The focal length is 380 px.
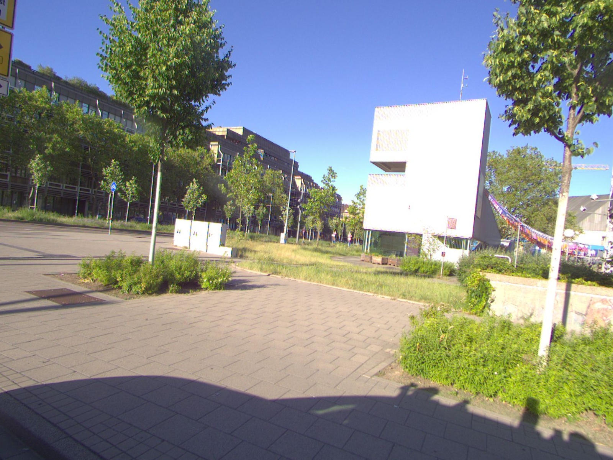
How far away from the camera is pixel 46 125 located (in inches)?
2003

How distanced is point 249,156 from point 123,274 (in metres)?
19.4

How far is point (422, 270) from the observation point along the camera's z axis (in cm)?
2259

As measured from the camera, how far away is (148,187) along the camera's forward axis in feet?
221

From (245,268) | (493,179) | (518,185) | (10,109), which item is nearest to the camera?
(245,268)

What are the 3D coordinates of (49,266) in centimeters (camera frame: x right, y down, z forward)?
(-606, 82, 898)

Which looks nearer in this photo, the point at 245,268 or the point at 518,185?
the point at 245,268

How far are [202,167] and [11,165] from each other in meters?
32.0

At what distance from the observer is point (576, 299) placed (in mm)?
7282

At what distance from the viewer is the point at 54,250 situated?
12.4m

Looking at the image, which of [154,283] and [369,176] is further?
[369,176]

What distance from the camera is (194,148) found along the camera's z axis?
8486mm

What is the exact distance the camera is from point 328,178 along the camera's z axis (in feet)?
121

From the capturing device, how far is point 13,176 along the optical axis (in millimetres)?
56857

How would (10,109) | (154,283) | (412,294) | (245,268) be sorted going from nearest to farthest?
(154,283), (412,294), (245,268), (10,109)

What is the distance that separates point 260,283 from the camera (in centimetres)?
933

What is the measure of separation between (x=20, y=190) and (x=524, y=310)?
69.2 meters

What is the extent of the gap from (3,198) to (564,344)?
74364mm

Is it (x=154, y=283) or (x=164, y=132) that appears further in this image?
(x=164, y=132)

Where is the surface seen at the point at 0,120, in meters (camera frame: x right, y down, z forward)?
(-37.07, -12.75, 46.75)

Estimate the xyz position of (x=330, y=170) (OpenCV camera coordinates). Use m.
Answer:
(2.33, -5.58, 37.38)

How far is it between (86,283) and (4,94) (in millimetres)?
4909

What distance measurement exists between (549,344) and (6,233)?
2157 cm
